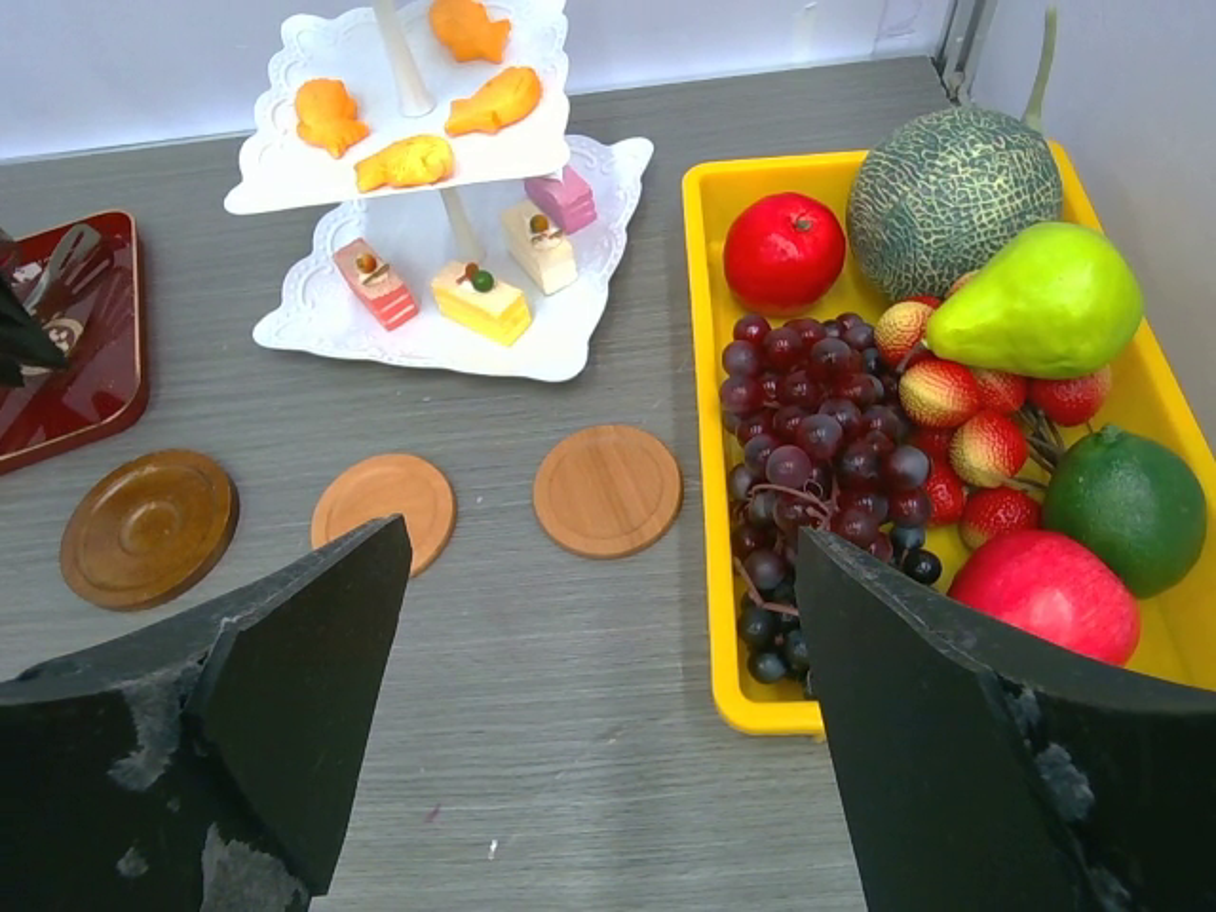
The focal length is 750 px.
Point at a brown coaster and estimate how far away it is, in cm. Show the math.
Position in the image: (610, 485)
Endpoints: (534, 492), (681, 492)
Size in the image = 681 - 534 = 147 px
Actual size ≈ 8.8 cm
Depth = focal length · actual size / size in the image = 750 · 8.8 / 147 = 44.9 cm
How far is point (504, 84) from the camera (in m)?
0.433
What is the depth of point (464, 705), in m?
0.393
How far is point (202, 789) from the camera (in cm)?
7.8
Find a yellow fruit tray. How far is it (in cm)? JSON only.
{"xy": [1146, 403], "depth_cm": 38.2}
